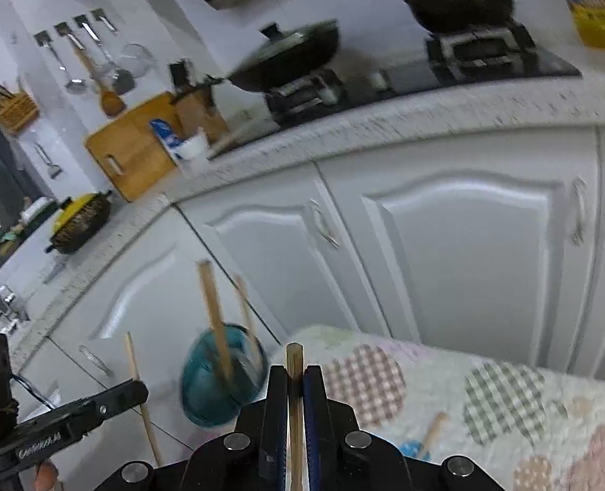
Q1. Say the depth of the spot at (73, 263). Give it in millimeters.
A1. Roughly 725 mm from the viewpoint.

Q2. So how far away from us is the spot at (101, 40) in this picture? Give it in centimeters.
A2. Its depth is about 86.0 cm.

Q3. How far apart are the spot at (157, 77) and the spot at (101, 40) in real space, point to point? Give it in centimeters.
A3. Around 28.8 cm.

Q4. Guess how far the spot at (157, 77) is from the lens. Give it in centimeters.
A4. It's roughly 107.0 cm from the lens.

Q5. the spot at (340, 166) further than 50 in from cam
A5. no

